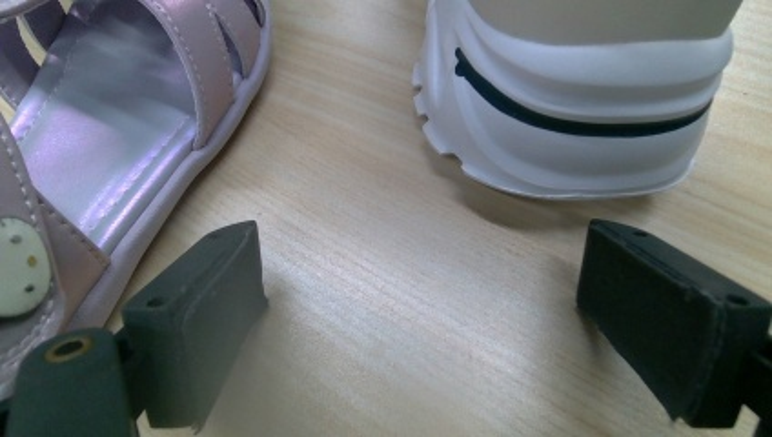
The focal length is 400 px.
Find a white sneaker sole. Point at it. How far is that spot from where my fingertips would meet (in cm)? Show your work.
Where the fingertips would meet: at (416, 241), depth: about 11.2 cm
White sneaker sole: at (583, 101), depth: about 8.6 cm
Ahead = object depth - fingertip depth = 8.6 - 11.2 = -2.6 cm
Right of the fingertips: about 3.5 cm
Down from the fingertips: about -3.2 cm
Straight-line distance = sqrt(ahead^2 + right^2 + down^2) = sqrt((-2.6)^2 + 3.5^2 + (-3.2)^2) = 5.4 cm
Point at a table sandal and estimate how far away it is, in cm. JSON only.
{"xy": [110, 137], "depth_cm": 11.3}
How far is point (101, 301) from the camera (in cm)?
9.0
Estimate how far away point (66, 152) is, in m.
0.111
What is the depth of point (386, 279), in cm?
10.5
